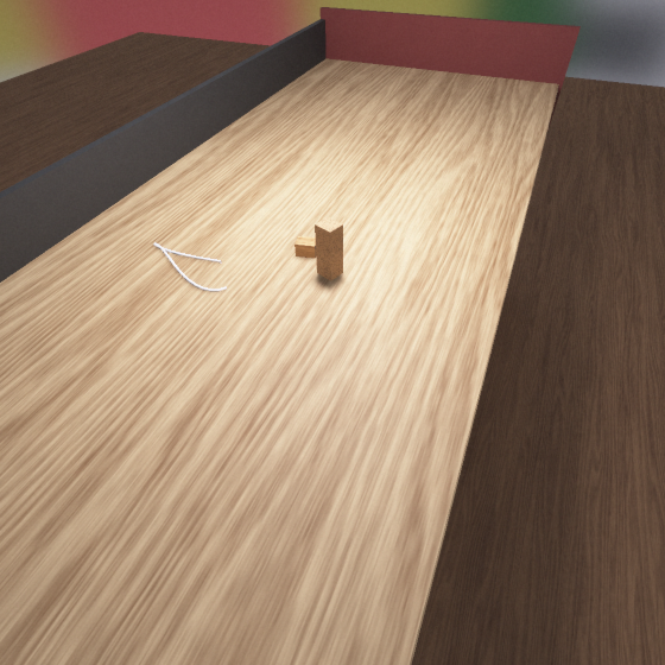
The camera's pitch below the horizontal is 45 deg.
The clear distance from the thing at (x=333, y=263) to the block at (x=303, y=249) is 0.03 m.
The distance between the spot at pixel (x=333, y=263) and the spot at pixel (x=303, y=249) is 0.09 m.
